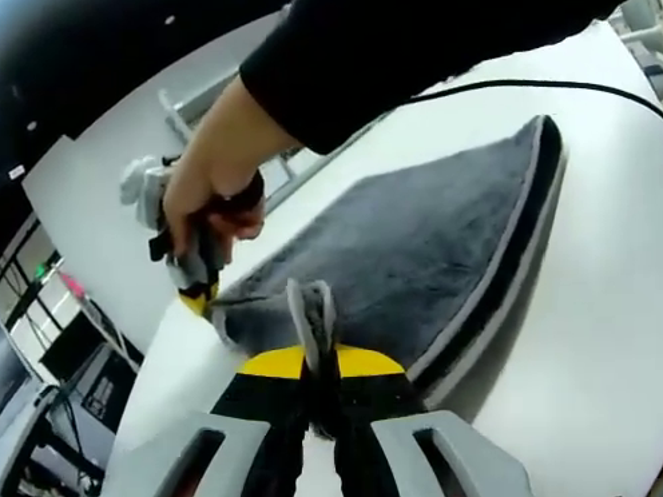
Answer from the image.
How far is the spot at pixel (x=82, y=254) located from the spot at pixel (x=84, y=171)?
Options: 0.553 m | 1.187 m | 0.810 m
0.810 m
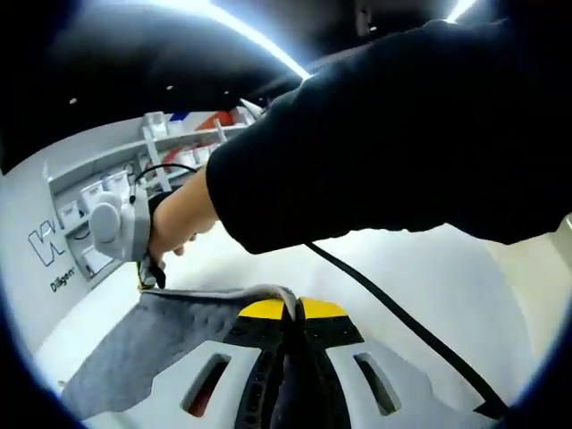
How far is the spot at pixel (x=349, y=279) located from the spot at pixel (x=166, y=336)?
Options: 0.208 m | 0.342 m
0.208 m
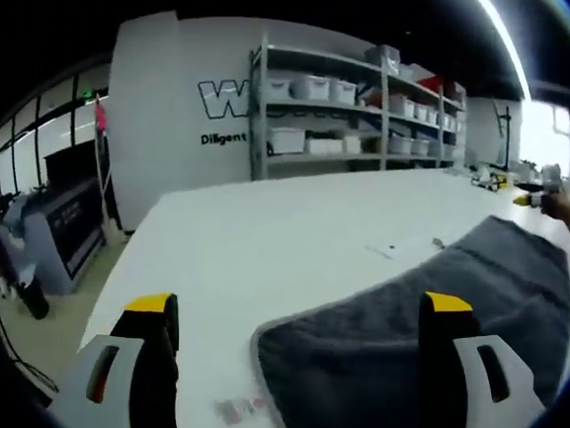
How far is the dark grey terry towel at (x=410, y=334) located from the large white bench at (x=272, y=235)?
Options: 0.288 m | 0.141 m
0.288 m
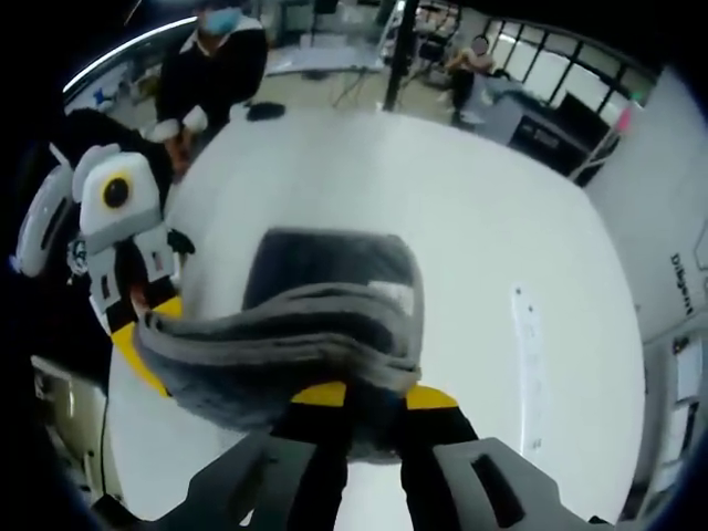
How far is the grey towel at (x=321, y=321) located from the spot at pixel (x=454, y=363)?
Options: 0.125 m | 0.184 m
0.184 m
